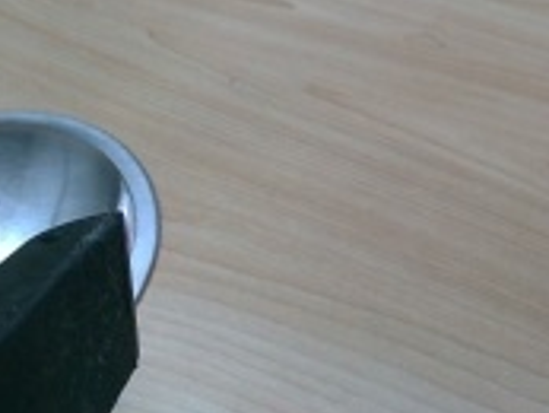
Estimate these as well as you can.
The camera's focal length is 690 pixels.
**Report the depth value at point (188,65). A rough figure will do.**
34 centimeters, roughly.

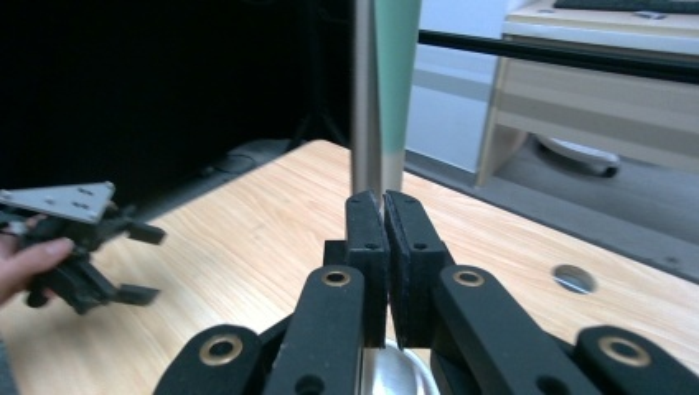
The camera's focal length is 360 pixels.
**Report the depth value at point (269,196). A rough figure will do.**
63 centimeters, roughly.

